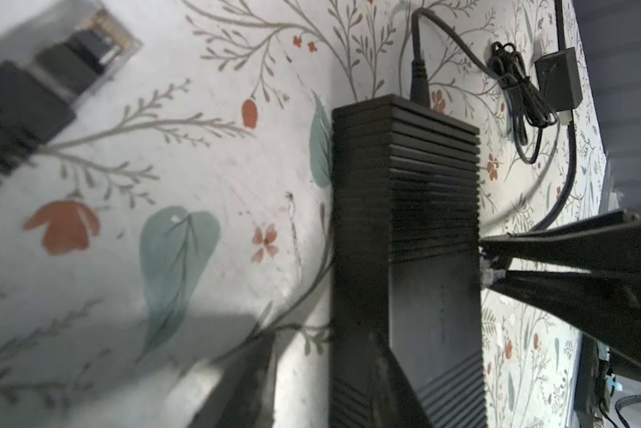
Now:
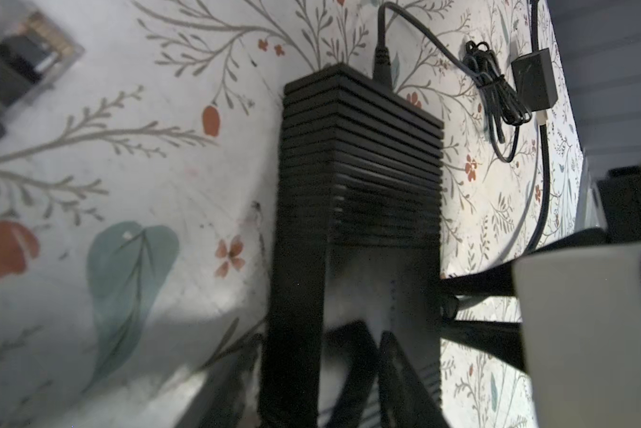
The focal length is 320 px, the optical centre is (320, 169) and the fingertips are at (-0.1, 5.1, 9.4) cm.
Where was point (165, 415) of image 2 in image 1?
[207, 389]
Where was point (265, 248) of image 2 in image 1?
[297, 237]
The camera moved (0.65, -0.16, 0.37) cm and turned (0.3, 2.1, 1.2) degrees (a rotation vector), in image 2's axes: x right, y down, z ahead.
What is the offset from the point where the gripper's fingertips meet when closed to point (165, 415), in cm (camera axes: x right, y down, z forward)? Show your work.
In image 1: (207, 389)
Lens distortion: small
With the camera's turn undone = (207, 389) rotated by (-0.3, -2.1, -1.2) degrees = (198, 397)
Shift in x = 198 - 165 = 33 px
Pixels from centre = 198 - 320 = -122 px
Depth = (focal length · move right - pixels from centre · move ahead) / shift = (320 · 0.65 - (-122) · 0.37) / 33 = (208 - (-45.14)) / 33 = 253.14 / 33 = 7.7 cm
Right of the camera ≈ -3.7 cm
Down from the camera ≈ 5.5 cm
Offset = (right, down, depth) - fingertips = (-3.7, 5.5, 7.7) - (-0.1, 5.1, 9.4) = (-3.6, 0.4, -1.7) cm
If I closed now, would that point be between the fingertips? maybe
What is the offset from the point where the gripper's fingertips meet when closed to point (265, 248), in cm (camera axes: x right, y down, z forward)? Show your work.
In image 1: (297, 237)
Lens distortion: small
With the camera's turn undone = (297, 237) rotated by (-0.3, -2.1, -1.2) degrees = (287, 240)
Shift in x = 287 - 265 = 22 px
Pixels from centre = 287 - 320 = -33 px
Depth = (focal length · move right - pixels from centre · move ahead) / shift = (320 · 0.65 - (-33) · 0.37) / 22 = (208 - (-12.21)) / 22 = 220.21 / 22 = 10.0 cm
Right of the camera ≈ -1.7 cm
Down from the camera ≈ 2.3 cm
Offset = (right, down, depth) - fingertips = (-1.7, 2.3, 10.0) - (-0.1, 5.1, 9.4) = (-1.6, -2.8, 0.6) cm
If I closed now, would that point be between the fingertips? no
